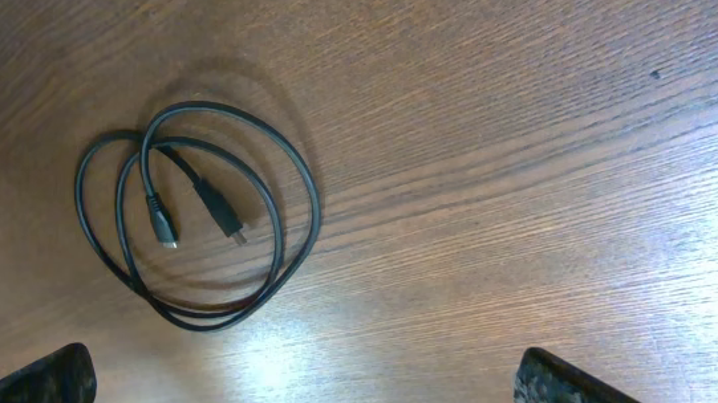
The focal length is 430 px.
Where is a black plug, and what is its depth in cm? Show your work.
Position in the image: (218, 206)
Endpoints: (200, 179), (243, 243)
Apparent span = √((243 - 200)² + (243 - 179)²) = 77 px
Physical span ≈ 5.4 cm
Depth = focal length · physical span / apparent span = 430 · 5.4 / 77 = 30.2 cm
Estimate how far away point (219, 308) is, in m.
0.342
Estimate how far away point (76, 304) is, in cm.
40.5
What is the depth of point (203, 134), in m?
0.277
